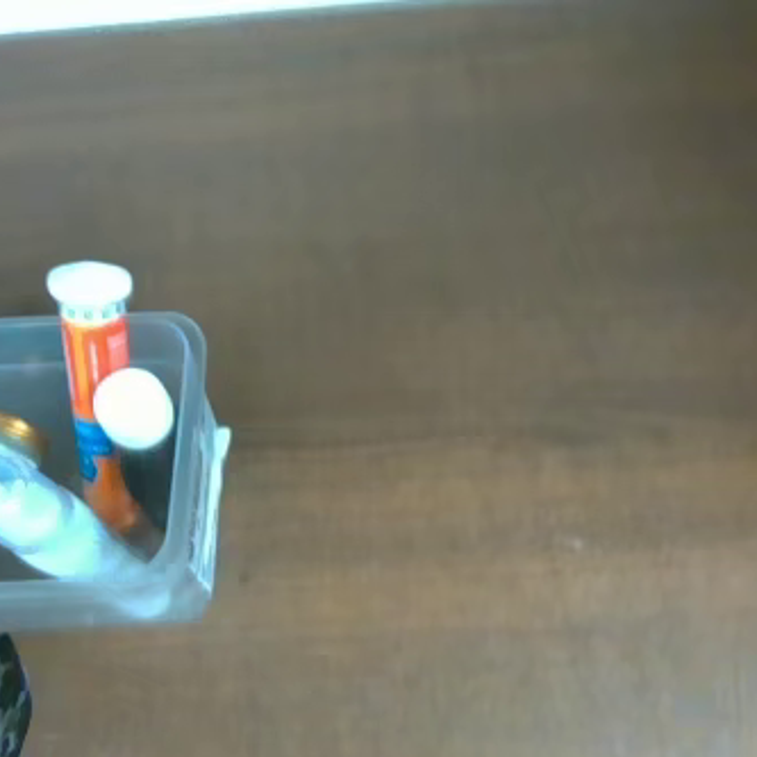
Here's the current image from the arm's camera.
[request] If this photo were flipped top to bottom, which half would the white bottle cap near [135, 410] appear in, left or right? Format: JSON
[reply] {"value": "left"}
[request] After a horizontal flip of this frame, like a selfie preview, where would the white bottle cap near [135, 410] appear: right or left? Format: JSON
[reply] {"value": "right"}
